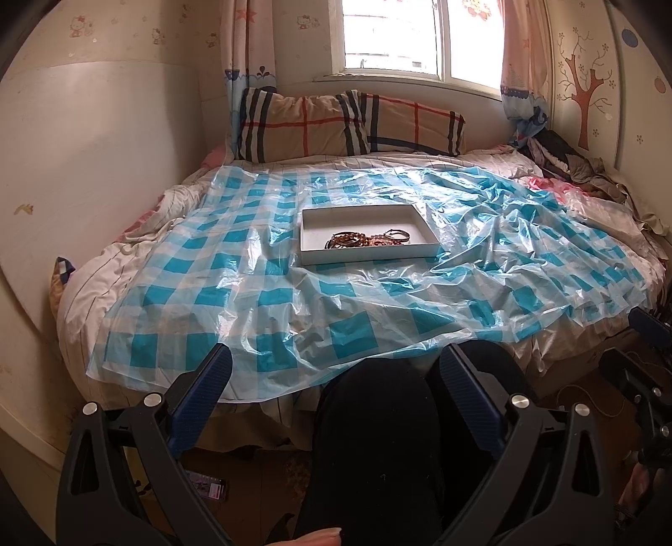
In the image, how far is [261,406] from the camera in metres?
0.302

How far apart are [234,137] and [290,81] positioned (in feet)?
1.447

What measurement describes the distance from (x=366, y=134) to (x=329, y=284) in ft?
3.367

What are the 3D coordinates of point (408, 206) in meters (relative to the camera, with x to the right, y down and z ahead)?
(0.196, -0.177, 0.648)

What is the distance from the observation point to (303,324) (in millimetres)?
369

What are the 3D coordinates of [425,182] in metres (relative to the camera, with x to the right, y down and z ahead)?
(0.353, -0.351, 0.912)

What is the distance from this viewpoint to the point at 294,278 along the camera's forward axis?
1.548 ft

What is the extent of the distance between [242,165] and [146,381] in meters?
1.086

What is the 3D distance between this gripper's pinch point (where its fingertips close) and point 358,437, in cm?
14.8

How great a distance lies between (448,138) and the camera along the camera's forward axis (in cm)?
116.7

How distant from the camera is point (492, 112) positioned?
115.7 cm

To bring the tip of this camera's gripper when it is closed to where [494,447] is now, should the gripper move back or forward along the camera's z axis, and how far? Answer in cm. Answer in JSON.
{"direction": "back", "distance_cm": 7.6}

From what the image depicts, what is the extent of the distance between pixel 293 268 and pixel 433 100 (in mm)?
1333

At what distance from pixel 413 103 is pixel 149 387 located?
1523mm

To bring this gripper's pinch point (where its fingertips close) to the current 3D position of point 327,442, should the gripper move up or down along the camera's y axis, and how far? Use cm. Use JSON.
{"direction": "down", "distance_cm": 12.8}

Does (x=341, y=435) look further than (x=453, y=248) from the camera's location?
No

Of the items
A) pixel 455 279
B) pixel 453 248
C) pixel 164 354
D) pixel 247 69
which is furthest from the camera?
pixel 247 69

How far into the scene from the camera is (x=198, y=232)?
0.623 metres

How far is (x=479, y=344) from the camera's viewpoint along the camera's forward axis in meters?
0.282

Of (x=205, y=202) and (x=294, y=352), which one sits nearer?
(x=294, y=352)

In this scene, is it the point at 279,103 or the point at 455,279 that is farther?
the point at 279,103

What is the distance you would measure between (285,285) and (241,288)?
0.081 m

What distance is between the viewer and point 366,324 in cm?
34.0

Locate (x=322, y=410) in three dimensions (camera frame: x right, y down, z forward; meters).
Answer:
(-0.013, 0.152, 0.259)

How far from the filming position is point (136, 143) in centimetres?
67.5

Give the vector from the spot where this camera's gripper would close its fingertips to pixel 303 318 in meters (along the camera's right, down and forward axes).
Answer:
(-0.044, 0.031, 0.244)

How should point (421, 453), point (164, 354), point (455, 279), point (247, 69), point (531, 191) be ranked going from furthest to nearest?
point (247, 69)
point (531, 191)
point (455, 279)
point (164, 354)
point (421, 453)
